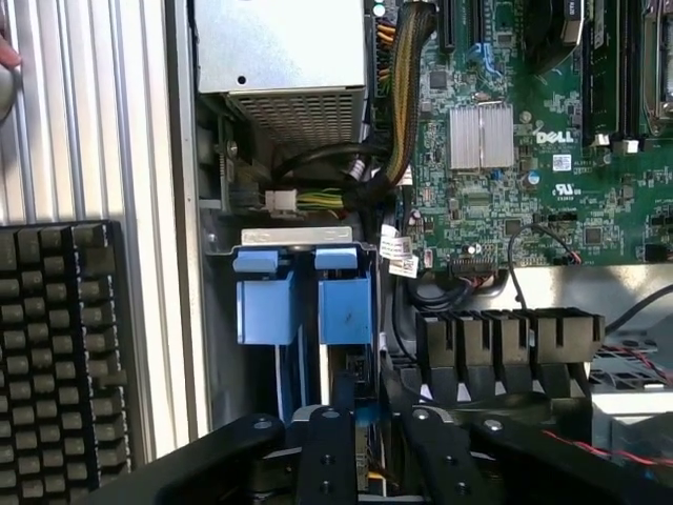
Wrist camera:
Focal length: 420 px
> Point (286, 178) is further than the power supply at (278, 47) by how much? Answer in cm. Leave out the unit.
9
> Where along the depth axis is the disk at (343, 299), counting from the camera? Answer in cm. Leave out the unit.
17
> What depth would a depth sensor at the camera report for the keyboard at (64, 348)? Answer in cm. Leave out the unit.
30
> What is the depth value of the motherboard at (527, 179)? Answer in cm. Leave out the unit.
30
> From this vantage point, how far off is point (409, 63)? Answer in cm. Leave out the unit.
22
